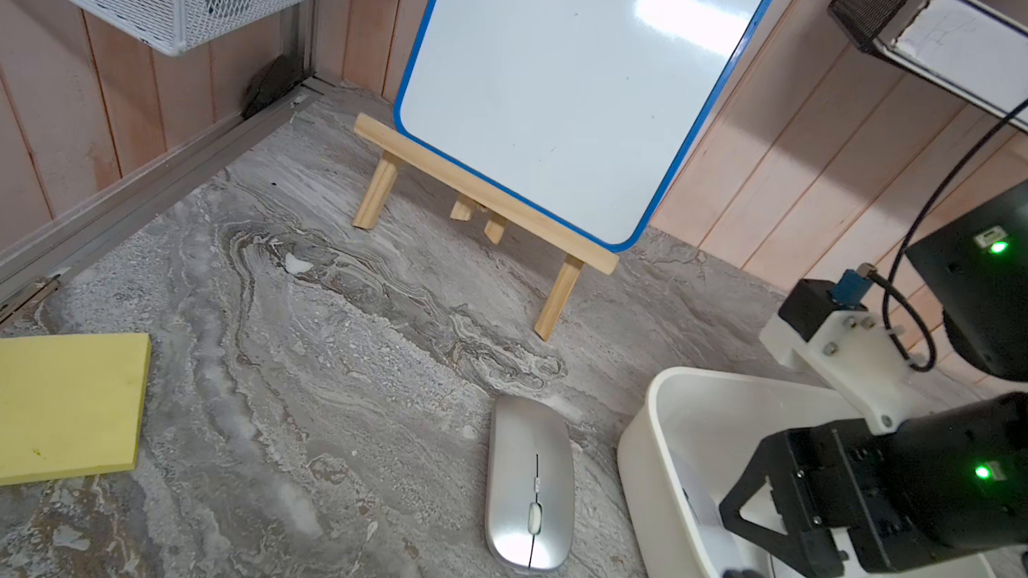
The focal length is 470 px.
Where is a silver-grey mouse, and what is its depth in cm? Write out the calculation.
Pixel: (529, 484)
Endpoints: (527, 570), (534, 401)
Span in the image = √((534 - 527)² + (570 - 401)²) = 169 px
Real span ≈ 10.2 cm
Distance from the camera = focal length · real span / span in the image = 470 · 10.2 / 169 = 28.4 cm
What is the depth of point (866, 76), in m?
0.479
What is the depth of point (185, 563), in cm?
21.8
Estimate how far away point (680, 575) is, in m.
0.255
